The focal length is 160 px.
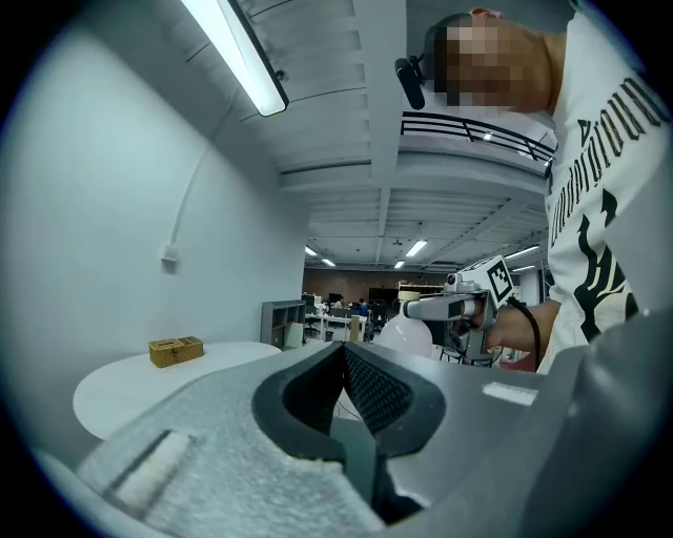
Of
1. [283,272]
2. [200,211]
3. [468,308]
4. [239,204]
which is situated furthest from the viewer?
[283,272]

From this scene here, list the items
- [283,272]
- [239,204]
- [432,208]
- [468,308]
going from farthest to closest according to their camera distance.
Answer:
[432,208] → [283,272] → [239,204] → [468,308]

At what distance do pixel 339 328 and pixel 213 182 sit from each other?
13.824ft

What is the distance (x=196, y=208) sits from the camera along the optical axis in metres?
0.827

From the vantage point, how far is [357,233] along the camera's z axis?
3600 mm

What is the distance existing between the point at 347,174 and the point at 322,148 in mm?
391

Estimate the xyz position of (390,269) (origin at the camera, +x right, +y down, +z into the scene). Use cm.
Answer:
(173.4, 8.2, 513.0)

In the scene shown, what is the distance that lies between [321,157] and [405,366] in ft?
6.260

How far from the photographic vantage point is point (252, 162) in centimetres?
128.0

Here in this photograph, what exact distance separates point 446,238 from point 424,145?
9.181 feet

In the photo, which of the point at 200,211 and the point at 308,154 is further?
the point at 308,154

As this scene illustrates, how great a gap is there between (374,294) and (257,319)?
424.3 cm

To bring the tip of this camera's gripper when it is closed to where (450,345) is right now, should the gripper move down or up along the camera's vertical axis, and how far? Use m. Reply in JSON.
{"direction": "down", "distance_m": 0.077}

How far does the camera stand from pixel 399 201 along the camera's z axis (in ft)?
7.355

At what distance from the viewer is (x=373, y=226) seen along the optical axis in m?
3.164

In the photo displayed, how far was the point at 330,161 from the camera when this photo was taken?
5.142 ft

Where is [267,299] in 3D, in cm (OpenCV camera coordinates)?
(-80.3, 37.5, 169.6)

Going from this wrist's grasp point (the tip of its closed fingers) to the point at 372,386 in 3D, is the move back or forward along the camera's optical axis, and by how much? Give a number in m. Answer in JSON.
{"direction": "back", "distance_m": 0.036}

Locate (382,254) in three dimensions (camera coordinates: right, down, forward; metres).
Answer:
(1.341, -0.377, 4.759)

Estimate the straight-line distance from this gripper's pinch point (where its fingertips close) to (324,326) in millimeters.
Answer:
4558

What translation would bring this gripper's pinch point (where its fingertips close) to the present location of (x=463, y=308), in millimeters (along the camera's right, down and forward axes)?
(165, 4, 74)

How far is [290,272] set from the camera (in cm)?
220.2

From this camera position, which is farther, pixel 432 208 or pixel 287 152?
pixel 432 208

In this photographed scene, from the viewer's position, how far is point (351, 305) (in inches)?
202.47

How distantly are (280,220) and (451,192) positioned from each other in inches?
91.97

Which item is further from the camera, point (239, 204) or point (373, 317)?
point (373, 317)

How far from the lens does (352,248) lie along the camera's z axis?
458.4 cm
